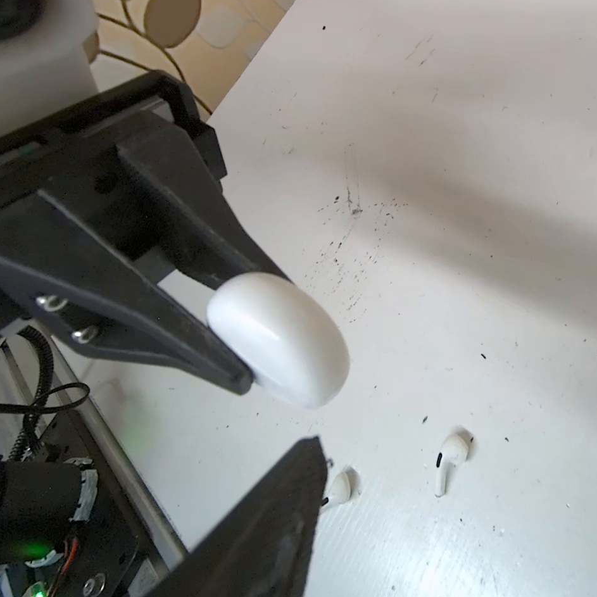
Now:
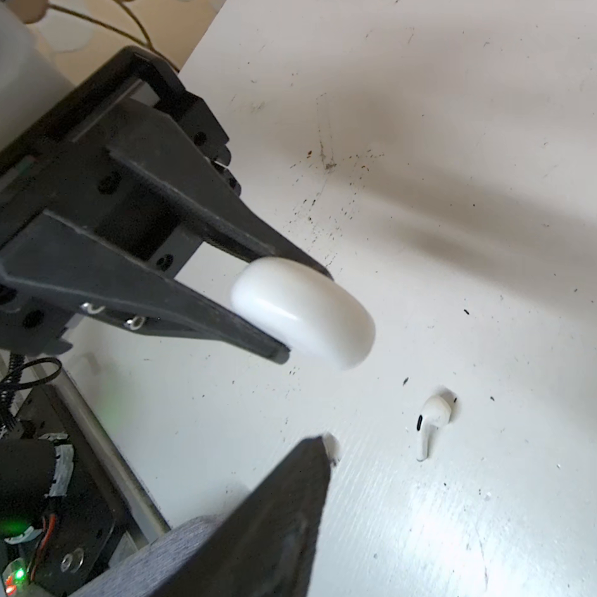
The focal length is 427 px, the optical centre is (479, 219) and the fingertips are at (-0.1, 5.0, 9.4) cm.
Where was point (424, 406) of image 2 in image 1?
[443, 444]
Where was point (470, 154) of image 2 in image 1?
[488, 208]
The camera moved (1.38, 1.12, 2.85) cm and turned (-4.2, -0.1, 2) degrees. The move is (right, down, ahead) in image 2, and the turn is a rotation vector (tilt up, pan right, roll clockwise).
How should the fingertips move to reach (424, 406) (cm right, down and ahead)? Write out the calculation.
In image 1: (443, 444)
Lens distortion: small
With the camera's turn undone = (443, 444) rotated by (4.2, 0.1, -2) degrees = (452, 406)
Parallax in x = 452 − 424 = 28 px
Pixels from centre = 452 − 479 = -27 px
Depth = (focal length × move right − pixels from centre × move ahead) / parallax = (427 × 1.38 − (-27) × 2.85) / 28 = (589.26 − (-76.95)) / 28 = 666.21 / 28 = 23.8 cm
Right of the camera ≈ -3.1 cm
Down from the camera ≈ 9.8 cm
Offset = (right, down, depth) − fingertips = (-3.1, 9.8, 23.8) − (-0.1, 5.0, 9.4) = (-3.0, 4.8, 14.4) cm
Between the fingers? no
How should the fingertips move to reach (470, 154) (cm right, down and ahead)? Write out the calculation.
In image 1: (488, 208)
Lens distortion: small, but non-square pixels can throw off triangulation
Depth by eye ≈ 30.5 cm
Right of the camera ≈ -0.7 cm
Down from the camera ≈ -4.3 cm
Offset = (right, down, depth) − fingertips = (-0.7, -4.3, 30.5) − (-0.1, 5.0, 9.4) = (-0.6, -9.3, 21.1) cm
Between the fingers? no
